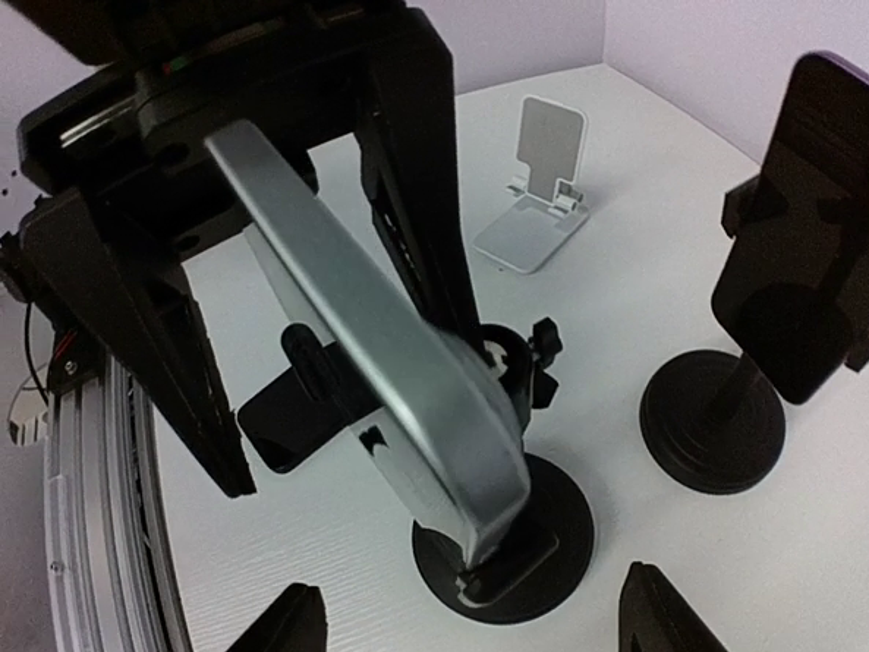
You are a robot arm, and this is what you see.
Relative to my fingers, the black phone located at [838, 219] is on my right.
Relative to my fingers, the white stand located at [548, 211] is on my right.
The black phone located at [838, 219] has a depth from the camera of 135 mm.
In the gripper's own frame, the black phone located at [838, 219]'s up/down displacement from the approach line is 69 mm up.
The forward offset of the white stand located at [548, 211] from the gripper's fingertips along the approach axis is 420 mm.
